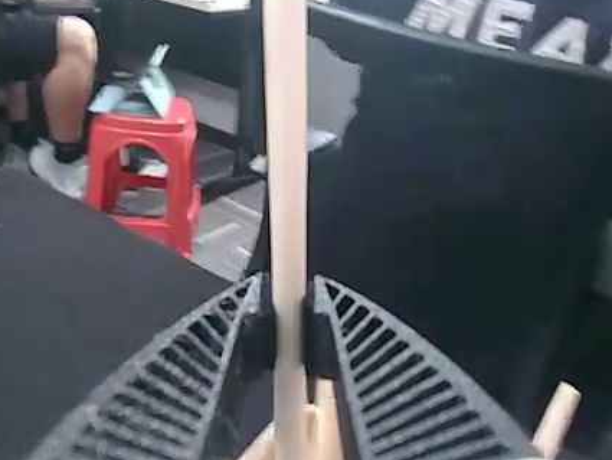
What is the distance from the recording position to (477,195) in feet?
2.019

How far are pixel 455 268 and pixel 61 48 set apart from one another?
3.986 feet

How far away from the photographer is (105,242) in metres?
0.551

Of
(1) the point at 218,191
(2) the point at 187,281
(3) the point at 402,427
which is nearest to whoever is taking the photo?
(3) the point at 402,427

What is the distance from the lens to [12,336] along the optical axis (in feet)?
1.465

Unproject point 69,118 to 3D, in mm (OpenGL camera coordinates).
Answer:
(-579, 273, -1613)

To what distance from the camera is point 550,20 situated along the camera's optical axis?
58.7cm

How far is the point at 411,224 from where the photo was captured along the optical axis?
0.663m

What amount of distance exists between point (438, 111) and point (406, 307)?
218 millimetres

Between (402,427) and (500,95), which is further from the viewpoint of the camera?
(500,95)

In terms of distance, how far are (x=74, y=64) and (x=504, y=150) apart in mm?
1247

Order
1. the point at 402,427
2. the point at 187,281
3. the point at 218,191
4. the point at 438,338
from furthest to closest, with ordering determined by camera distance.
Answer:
1. the point at 218,191
2. the point at 438,338
3. the point at 187,281
4. the point at 402,427

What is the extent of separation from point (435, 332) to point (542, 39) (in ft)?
1.031

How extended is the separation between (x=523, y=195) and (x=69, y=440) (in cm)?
56.5

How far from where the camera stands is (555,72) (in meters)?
0.542

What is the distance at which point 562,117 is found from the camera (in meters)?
0.559

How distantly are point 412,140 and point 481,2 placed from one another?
0.145m

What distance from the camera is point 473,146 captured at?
0.597 meters

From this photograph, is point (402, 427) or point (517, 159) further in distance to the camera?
point (517, 159)

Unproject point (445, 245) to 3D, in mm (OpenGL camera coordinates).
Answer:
(141, -16, -657)

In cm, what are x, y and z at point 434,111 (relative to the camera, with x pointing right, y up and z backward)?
(12.0, 11.1, -60.2)

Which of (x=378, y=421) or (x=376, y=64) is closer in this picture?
(x=378, y=421)

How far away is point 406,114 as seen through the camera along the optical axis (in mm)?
618
